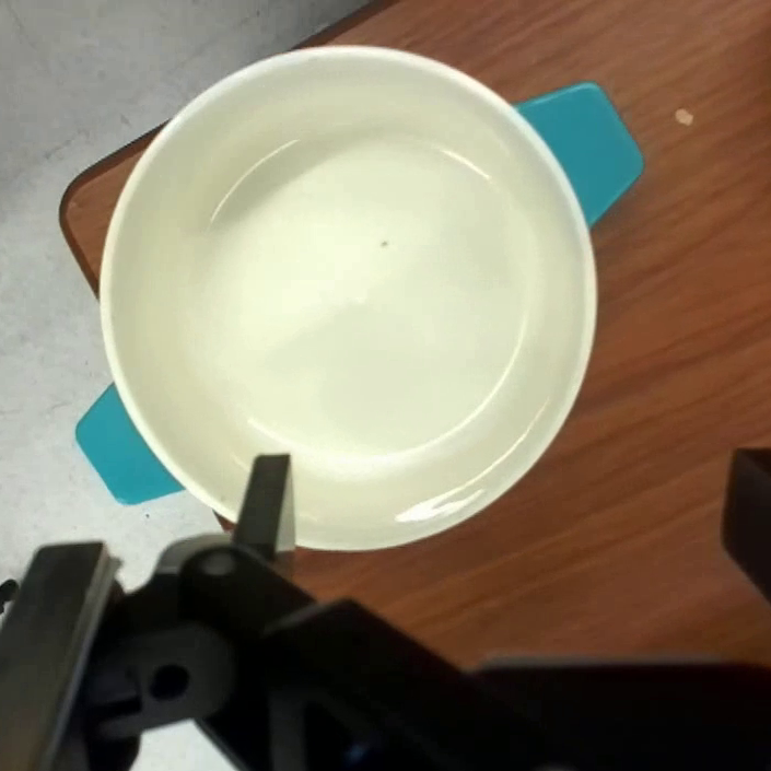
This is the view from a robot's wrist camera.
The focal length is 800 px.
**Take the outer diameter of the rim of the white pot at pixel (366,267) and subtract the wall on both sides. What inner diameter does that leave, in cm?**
around 12.0 centimeters

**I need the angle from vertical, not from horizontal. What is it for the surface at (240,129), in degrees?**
around 7°

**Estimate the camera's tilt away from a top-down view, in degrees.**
around 8°

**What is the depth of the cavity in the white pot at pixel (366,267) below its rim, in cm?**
around 6.2 centimeters

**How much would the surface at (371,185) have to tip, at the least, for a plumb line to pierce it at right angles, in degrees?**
around 4°

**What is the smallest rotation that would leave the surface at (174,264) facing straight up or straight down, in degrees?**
around 79°

